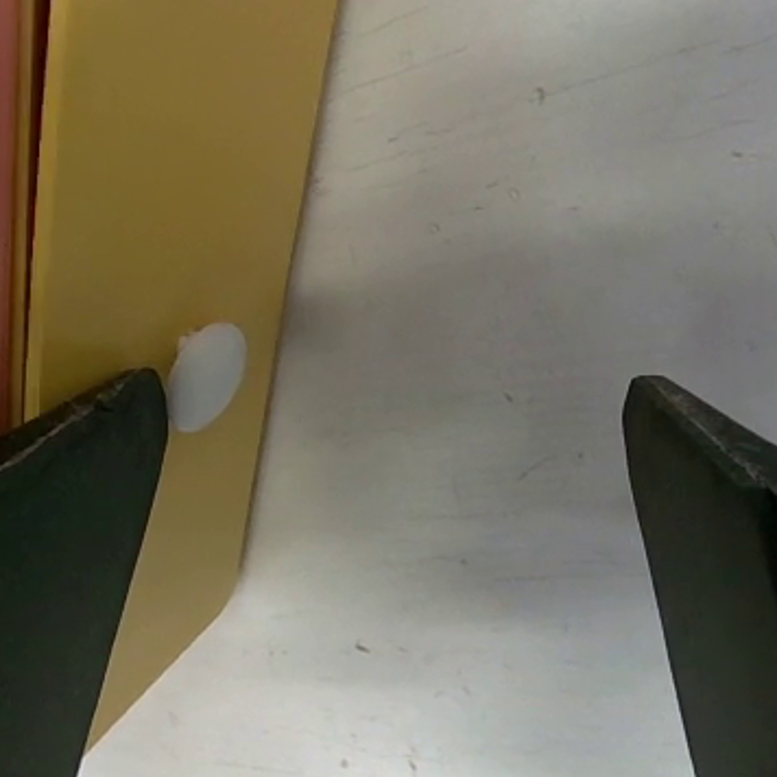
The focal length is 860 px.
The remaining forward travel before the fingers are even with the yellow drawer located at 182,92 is 1.9 cm.
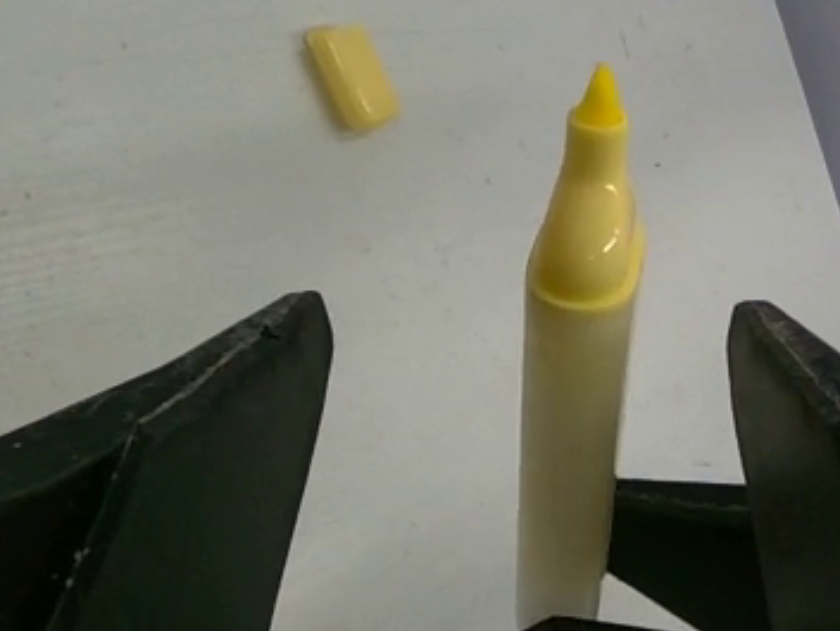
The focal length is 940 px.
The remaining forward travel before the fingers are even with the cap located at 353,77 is 18.7 cm.
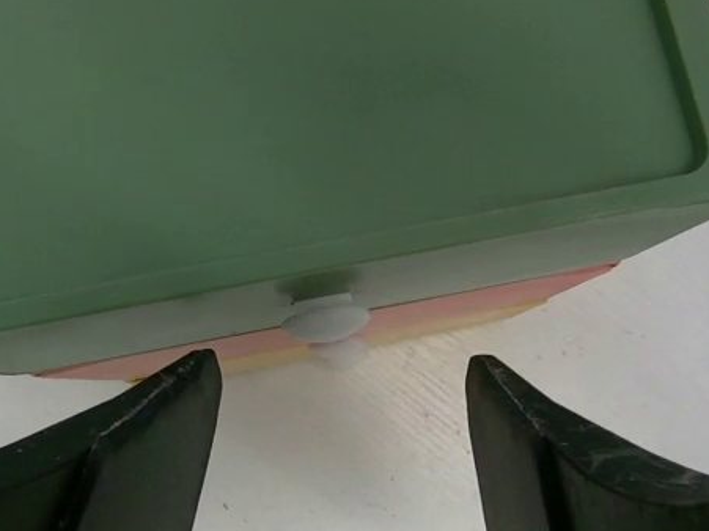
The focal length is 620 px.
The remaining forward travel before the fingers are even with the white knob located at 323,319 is 0.6 cm.
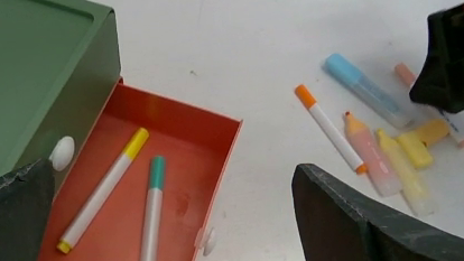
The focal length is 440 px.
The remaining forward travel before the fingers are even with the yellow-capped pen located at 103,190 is 10.1 cm.
